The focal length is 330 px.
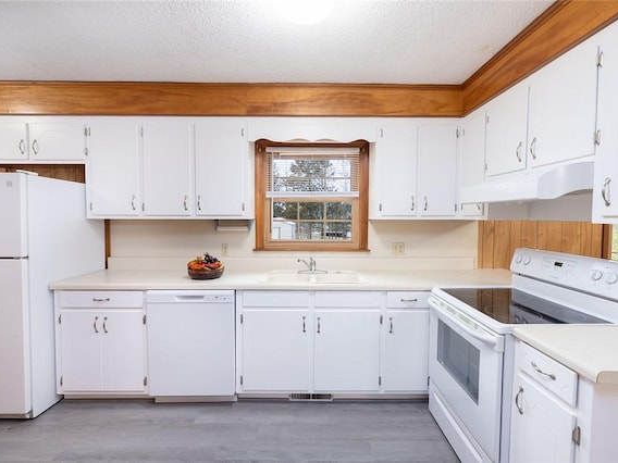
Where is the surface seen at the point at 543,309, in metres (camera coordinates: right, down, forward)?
(1.24, 0.41, 1.72)

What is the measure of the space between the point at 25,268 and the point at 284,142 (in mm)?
2060

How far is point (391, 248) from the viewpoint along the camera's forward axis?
2.96 metres

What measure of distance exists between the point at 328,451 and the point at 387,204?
177 centimetres

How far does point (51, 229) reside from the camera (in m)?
2.26

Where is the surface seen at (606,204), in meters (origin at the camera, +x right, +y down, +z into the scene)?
(1.23, -0.11, 1.35)

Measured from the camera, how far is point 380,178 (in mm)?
2650

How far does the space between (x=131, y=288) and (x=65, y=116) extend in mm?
1493

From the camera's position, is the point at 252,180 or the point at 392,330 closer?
the point at 392,330

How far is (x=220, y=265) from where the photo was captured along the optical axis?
2476 millimetres

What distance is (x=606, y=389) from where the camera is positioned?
1054mm

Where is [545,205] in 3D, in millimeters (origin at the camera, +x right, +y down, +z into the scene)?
(1561, -169, 2154)

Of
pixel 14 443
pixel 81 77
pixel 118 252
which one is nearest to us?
pixel 14 443

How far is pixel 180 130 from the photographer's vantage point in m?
2.58

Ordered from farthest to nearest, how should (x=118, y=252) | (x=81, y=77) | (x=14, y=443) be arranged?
(x=118, y=252) → (x=81, y=77) → (x=14, y=443)

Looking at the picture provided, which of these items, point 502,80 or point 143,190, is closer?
point 502,80

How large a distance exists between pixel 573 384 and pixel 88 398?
2.90 m

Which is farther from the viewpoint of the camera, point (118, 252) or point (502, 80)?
point (118, 252)

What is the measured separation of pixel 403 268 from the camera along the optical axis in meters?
2.92

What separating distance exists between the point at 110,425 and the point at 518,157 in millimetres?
3088

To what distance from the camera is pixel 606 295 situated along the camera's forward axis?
4.88 ft

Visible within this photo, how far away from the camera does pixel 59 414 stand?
222 centimetres

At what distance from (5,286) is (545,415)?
2.94 m
